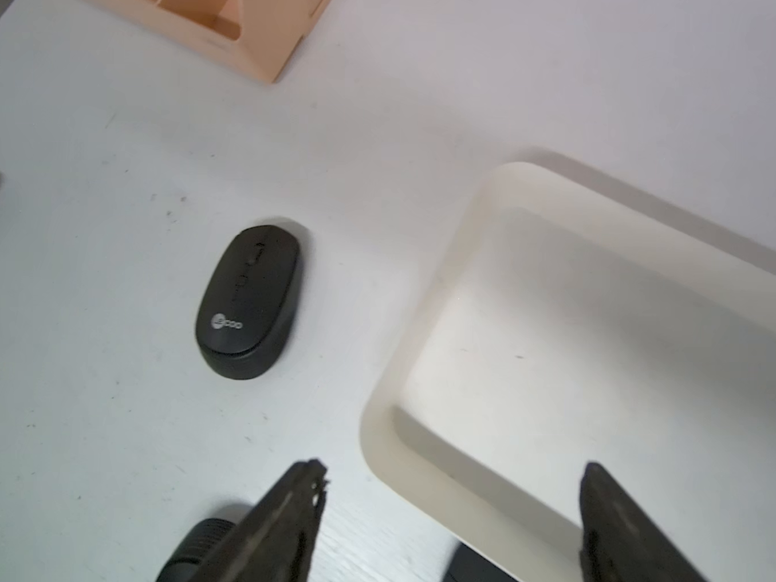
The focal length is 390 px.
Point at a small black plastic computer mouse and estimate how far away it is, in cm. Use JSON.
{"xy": [251, 298], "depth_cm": 24.6}
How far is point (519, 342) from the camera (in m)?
0.247
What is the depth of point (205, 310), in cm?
24.8
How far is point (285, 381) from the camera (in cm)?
26.0
